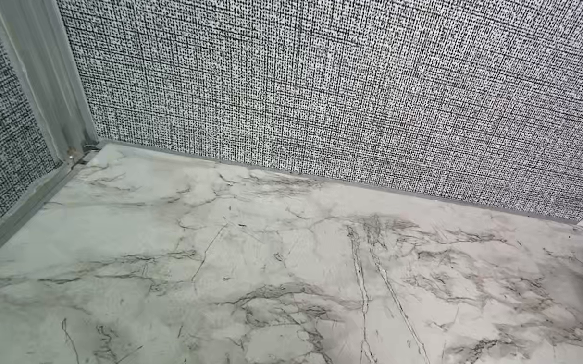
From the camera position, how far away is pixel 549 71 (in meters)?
0.39

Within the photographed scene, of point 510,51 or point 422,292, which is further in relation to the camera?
point 510,51

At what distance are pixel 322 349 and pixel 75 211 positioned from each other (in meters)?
0.30

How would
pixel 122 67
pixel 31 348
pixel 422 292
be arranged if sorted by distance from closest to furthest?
pixel 31 348, pixel 422 292, pixel 122 67

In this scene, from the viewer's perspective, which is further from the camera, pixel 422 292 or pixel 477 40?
pixel 477 40

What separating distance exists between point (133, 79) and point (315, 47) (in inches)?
9.57

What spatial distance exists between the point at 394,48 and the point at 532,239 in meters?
0.34

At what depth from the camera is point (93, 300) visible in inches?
12.70

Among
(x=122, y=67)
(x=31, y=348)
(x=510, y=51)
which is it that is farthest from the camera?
(x=122, y=67)

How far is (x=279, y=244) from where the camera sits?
0.39 meters

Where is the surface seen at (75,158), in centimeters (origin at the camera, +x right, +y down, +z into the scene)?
(-27.0, -2.5, 49.8)

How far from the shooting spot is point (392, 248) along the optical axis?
1.288ft

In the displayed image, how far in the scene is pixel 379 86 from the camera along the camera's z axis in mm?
444

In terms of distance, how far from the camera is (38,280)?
337 millimetres

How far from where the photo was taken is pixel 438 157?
1.587 ft

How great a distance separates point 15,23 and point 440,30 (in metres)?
0.48

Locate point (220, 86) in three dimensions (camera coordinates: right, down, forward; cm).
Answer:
(-8.8, -12.0, 48.0)

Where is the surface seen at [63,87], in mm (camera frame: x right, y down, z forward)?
(-270, -107, 483)

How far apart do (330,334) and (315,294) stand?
0.148ft

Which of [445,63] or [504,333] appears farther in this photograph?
[445,63]

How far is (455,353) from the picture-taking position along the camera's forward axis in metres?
0.29

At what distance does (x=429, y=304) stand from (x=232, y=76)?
0.37m

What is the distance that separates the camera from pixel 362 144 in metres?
0.49
